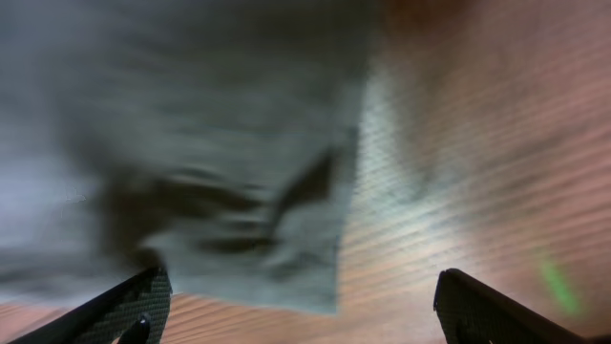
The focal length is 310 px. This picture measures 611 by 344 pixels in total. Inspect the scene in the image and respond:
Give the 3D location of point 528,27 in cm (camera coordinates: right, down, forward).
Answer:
(4.7, -3.0, 6.4)

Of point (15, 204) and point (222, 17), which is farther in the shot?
point (15, 204)

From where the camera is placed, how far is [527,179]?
0.316ft

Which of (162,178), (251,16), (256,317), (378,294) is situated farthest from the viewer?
(256,317)

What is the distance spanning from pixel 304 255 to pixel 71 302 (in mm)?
125

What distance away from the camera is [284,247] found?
12.2 cm

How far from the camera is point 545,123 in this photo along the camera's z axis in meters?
0.082

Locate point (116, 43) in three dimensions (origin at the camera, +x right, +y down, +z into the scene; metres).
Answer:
(-0.040, -0.027, 0.066)

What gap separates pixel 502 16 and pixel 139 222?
11.9 centimetres

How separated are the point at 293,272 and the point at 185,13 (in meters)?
0.109

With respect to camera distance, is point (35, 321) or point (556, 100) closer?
point (556, 100)

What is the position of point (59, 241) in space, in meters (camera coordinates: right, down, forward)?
(-0.092, 0.027, 0.116)

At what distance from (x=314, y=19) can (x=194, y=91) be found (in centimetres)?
3.3

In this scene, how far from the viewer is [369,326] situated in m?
0.184

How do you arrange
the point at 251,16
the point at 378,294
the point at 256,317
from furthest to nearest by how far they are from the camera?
the point at 256,317, the point at 378,294, the point at 251,16

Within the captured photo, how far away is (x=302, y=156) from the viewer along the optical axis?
89 millimetres

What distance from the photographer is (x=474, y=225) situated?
4.46 inches

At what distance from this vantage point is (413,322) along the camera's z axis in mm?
180

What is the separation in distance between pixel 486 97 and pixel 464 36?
0.060ft

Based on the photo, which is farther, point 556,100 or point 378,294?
point 378,294

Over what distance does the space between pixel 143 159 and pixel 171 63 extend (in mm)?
33

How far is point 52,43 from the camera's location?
0.216ft

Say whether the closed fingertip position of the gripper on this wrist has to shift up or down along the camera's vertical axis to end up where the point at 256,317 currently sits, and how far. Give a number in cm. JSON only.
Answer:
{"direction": "down", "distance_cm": 4.8}

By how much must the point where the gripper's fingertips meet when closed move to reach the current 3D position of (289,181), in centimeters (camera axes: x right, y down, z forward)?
(-0.4, -3.2, 0.1)

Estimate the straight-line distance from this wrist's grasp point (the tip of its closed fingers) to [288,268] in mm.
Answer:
40

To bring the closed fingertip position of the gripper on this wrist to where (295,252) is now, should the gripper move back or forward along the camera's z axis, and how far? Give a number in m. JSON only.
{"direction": "forward", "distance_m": 0.030}

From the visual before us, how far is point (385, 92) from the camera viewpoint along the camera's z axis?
2.95 inches
